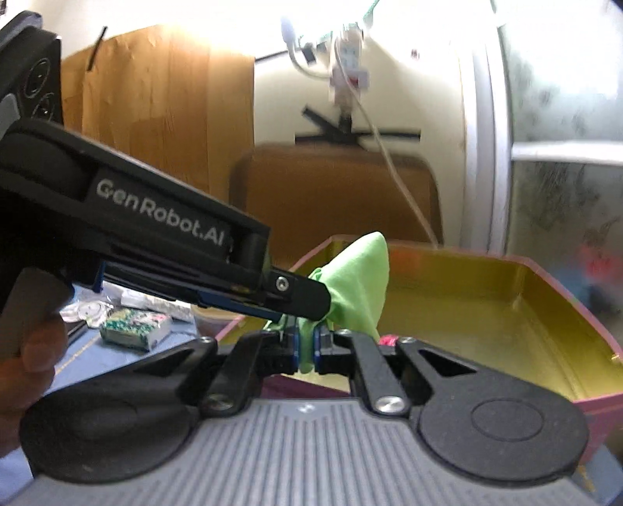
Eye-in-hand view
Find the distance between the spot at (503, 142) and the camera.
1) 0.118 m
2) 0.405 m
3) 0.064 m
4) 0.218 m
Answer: 2
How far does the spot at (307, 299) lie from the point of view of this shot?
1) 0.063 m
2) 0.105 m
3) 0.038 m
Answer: 2
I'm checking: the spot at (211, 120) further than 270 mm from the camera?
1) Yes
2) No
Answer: 1
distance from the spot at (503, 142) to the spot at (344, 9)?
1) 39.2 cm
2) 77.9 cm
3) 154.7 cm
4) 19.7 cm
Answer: 1
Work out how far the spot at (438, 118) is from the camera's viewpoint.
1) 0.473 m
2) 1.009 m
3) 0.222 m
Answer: 1
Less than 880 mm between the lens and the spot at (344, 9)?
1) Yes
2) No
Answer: 1
